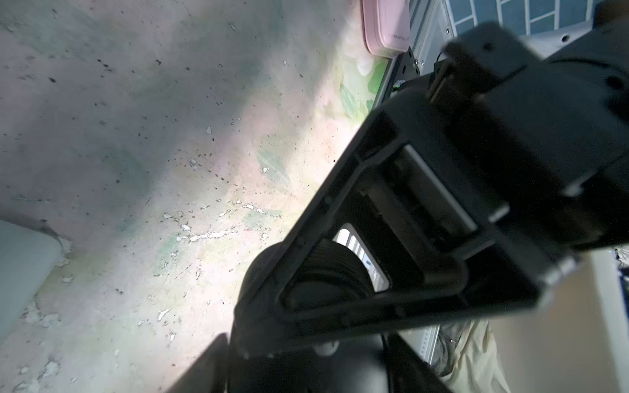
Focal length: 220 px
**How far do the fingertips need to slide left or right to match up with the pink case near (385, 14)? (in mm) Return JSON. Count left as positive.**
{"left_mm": -104}

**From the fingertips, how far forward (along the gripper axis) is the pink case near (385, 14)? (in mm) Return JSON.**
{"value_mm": 309}

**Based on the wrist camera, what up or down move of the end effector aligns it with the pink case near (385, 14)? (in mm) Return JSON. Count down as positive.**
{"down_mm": -174}

